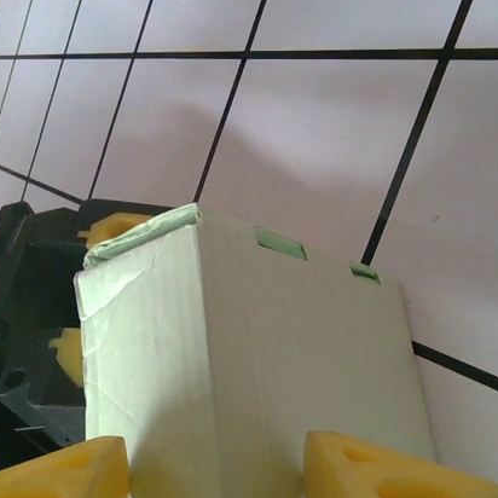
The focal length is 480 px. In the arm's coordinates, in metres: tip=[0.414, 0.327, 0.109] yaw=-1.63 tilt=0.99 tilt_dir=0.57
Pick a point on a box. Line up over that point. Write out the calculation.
Box: at (235, 341)
Where the gripper would land: (214, 459)
Error right in the image ≈ 0.007 m
Error up in the image ≈ 0.022 m
Image right, in the arm's axes = (cos(yaw), sin(yaw)) = (cos(-1.63), sin(-1.63)) = (-0.059, -0.998)
Image up, in the arm's axes = (-sin(yaw), cos(yaw)) = (0.998, -0.059)
Move = error right · image right + error up · image up = 0.007 · (-0.059, -0.998) + 0.022 · (0.998, -0.059) = (0.022, -0.008) m
New position = tip + move = (0.414, 0.327) + (0.022, -0.008) = (0.436, 0.319) m
Distance to move = √(0.022² + (-0.008)²) = 0.023 m
Already lined up (within 0.02 m)? 0.023 ≥ 0.02, so no
